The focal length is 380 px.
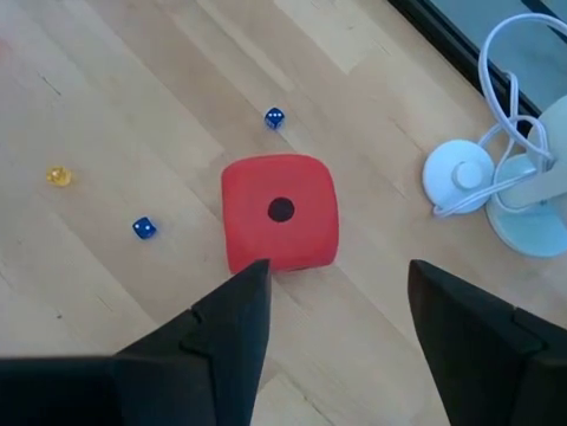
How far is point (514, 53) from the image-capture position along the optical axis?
1.296 feet

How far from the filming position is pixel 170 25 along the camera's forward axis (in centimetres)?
37.0

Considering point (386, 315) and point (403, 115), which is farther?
point (403, 115)

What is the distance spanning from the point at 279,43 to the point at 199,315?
14.08 inches

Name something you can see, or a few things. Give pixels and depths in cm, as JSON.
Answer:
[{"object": "red die", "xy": [281, 213], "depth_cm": 26.0}]

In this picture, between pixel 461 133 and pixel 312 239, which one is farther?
pixel 461 133

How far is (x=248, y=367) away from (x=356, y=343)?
10.67 inches

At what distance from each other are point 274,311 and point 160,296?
0.095 metres

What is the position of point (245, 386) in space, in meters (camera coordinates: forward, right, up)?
(0.079, -0.008, -0.035)

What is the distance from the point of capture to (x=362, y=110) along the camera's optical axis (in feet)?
1.222

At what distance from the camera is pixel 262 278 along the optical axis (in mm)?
93

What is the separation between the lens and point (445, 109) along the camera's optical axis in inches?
15.05

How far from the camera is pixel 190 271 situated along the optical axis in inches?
12.89

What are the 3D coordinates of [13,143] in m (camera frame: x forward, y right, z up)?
(0.333, -0.225, 0.058)

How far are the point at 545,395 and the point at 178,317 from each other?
0.061 meters

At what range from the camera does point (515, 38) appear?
400 millimetres

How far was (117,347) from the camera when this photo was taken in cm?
31.1
